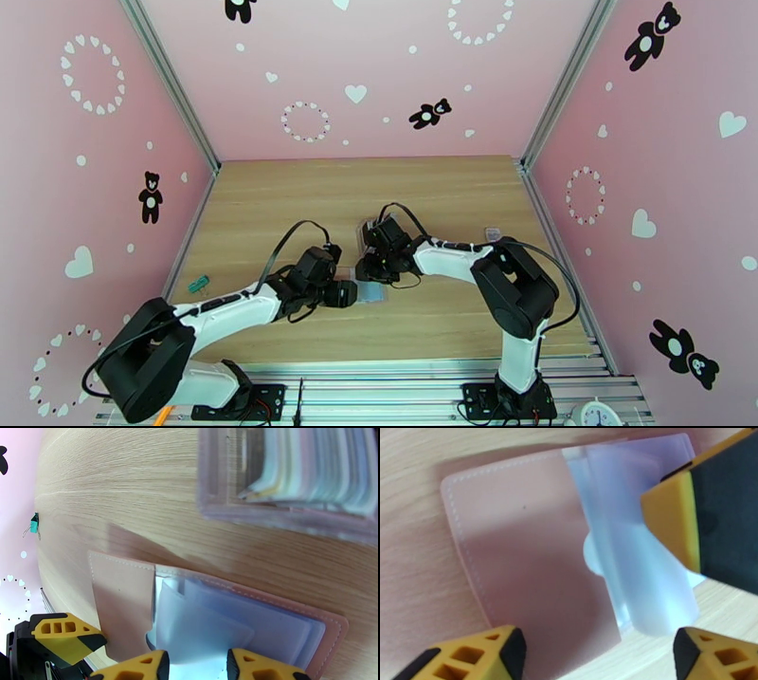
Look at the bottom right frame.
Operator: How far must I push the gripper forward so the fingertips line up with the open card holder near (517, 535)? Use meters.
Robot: 0.034 m
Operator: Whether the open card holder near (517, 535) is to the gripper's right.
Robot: no
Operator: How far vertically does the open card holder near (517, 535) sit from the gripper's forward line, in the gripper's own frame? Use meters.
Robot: up 0.029 m
